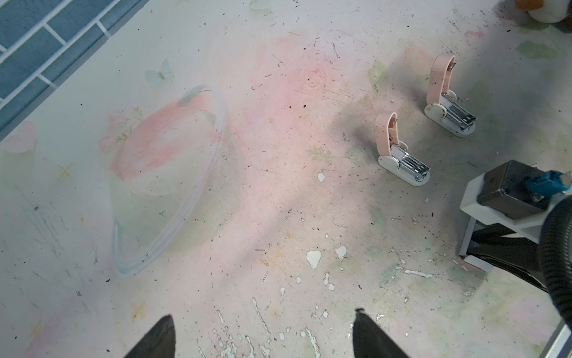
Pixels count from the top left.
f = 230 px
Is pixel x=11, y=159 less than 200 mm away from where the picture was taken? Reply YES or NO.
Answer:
NO
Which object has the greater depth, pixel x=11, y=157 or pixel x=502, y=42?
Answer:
pixel x=502, y=42
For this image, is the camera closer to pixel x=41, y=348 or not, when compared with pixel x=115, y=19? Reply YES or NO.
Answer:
YES
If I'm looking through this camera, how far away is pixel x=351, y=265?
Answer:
298 mm
